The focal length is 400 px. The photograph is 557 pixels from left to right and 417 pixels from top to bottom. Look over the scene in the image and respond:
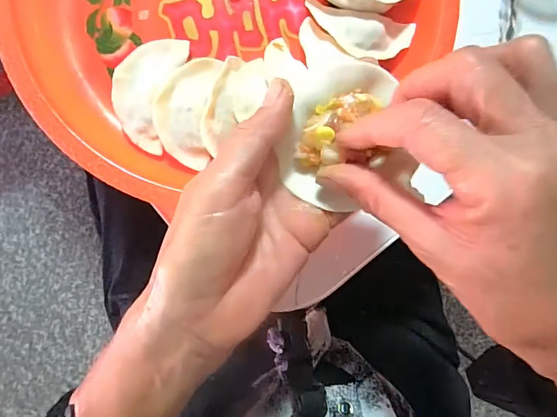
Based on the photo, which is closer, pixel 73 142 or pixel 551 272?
pixel 551 272

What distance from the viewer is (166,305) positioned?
0.589ft

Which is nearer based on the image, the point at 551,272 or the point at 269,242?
the point at 551,272

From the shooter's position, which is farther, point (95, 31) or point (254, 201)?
point (95, 31)

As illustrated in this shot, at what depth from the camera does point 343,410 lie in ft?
1.005

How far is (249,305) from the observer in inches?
7.61

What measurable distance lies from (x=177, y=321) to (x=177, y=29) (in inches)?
7.97

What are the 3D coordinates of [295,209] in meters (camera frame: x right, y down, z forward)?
(0.009, 0.000, 0.203)

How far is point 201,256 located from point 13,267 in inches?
38.46

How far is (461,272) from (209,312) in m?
0.109

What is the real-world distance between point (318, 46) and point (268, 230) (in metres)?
0.145

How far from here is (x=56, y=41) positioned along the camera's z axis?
272 millimetres

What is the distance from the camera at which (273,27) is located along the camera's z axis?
0.930 feet

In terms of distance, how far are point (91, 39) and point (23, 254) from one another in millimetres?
845

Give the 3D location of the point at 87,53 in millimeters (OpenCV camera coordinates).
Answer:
(-132, -108, 281)

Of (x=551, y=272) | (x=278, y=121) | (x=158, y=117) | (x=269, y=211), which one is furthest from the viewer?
(x=158, y=117)

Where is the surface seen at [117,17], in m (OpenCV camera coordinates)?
(-0.112, -0.134, 0.281)

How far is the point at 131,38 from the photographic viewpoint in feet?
0.922

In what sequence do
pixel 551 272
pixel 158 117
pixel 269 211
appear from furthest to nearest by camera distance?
pixel 158 117 > pixel 269 211 > pixel 551 272

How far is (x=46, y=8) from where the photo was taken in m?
0.271

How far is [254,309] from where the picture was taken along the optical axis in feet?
0.638

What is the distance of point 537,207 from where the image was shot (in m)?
0.132
